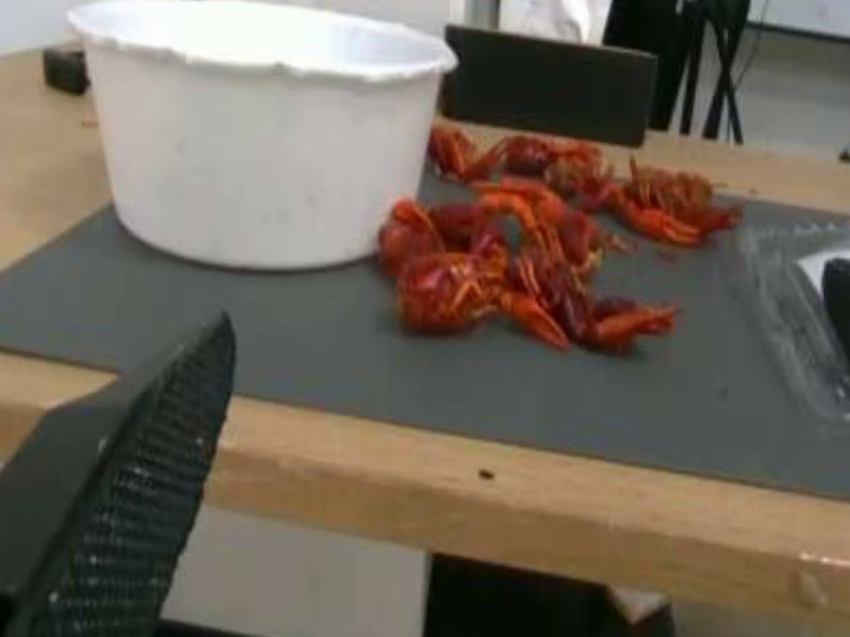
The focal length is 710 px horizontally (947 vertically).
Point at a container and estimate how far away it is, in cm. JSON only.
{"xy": [264, 127], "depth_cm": 35.7}
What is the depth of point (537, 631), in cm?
121.9
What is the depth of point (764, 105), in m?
2.871
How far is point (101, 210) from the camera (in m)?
0.440
